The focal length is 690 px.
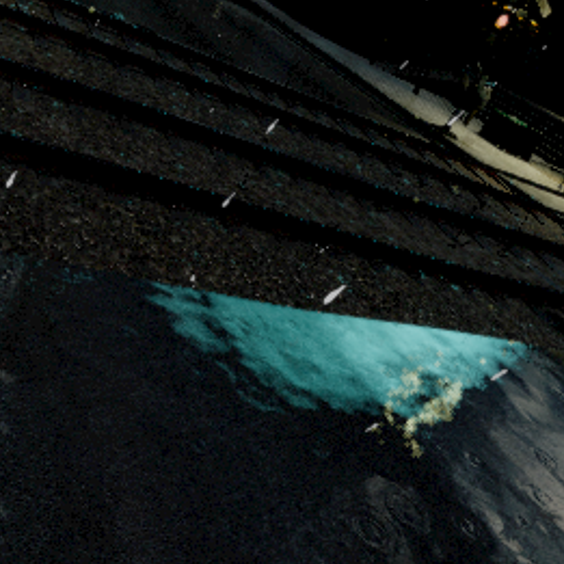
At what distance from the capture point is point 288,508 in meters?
4.30

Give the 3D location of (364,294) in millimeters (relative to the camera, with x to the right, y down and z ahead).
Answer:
(821, 83, 7492)

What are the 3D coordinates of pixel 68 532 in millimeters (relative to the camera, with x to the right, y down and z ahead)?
(-1015, 1144, 3345)

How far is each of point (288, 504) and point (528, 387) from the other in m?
4.25

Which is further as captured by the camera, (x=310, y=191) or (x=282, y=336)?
(x=310, y=191)

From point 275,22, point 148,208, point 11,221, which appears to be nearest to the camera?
point 11,221

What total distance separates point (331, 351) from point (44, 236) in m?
2.63

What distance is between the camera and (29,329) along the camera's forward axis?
14.2ft

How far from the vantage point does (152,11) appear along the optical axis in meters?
16.6

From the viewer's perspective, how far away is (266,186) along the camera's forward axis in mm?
8767

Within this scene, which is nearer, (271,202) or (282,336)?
(282,336)

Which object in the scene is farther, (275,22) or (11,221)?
(275,22)

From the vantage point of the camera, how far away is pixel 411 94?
26591 millimetres

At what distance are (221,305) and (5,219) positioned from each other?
1.90m

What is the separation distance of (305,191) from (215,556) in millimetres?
6343

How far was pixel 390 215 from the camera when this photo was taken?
10497mm

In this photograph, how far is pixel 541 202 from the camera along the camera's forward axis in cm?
1764

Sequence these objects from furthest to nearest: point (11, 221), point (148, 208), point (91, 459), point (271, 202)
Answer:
point (271, 202), point (148, 208), point (11, 221), point (91, 459)

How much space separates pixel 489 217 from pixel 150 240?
33.1 ft

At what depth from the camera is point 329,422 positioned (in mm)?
5270

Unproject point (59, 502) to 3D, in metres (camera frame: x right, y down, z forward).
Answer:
(-1.09, 1.04, 3.45)

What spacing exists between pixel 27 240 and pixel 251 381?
1961 mm

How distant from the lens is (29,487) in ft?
11.2
